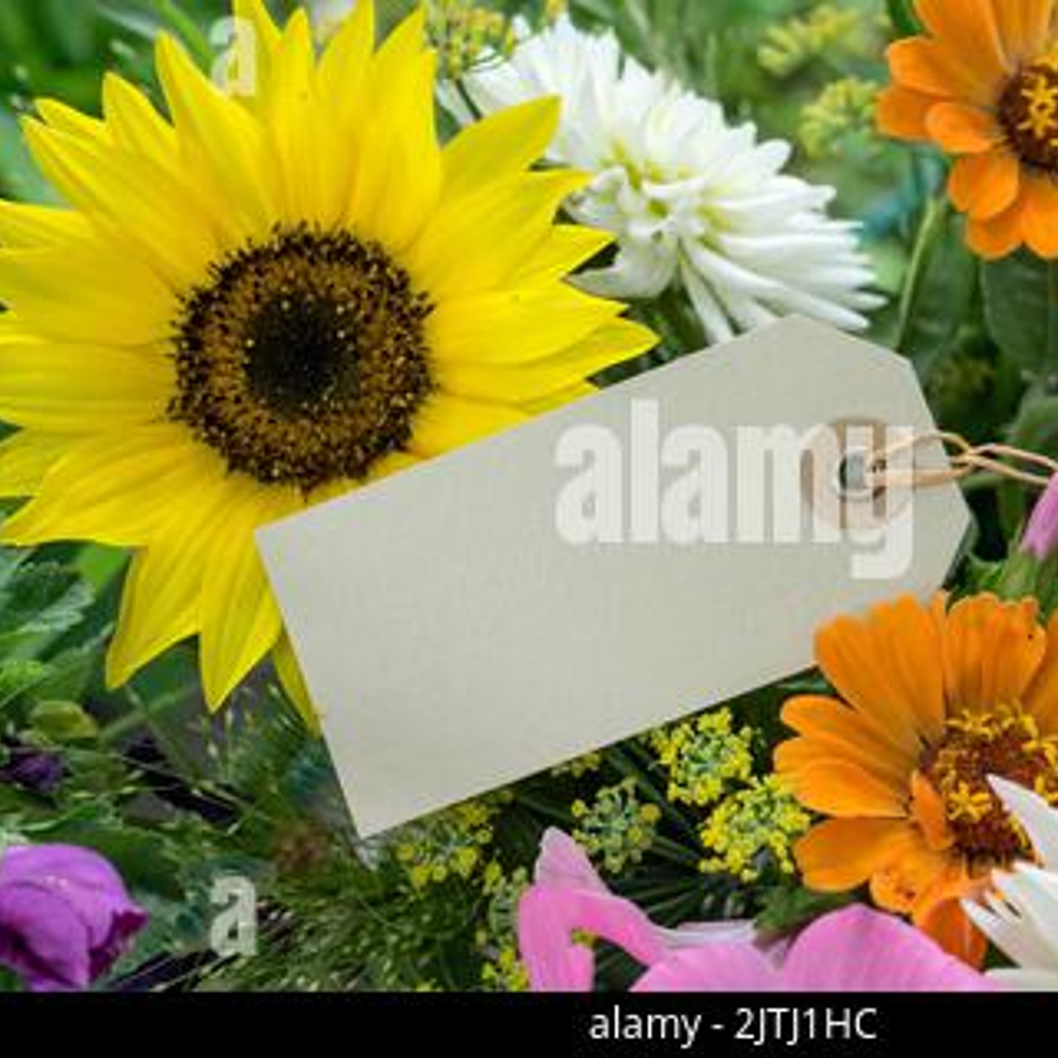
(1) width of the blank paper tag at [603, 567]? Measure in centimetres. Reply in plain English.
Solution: The blank paper tag at [603, 567] measures 4.9 centimetres across.
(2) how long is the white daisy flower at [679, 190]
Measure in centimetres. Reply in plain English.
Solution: The longest side of the white daisy flower at [679, 190] is approximately 7.7 centimetres.
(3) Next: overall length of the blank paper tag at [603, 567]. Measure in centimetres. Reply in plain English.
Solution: End to end, the blank paper tag at [603, 567] spans about 10.1 centimetres.
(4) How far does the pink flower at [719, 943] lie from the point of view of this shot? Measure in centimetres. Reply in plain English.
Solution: Measured from the camera, the pink flower at [719, 943] is 43.3 centimetres away.
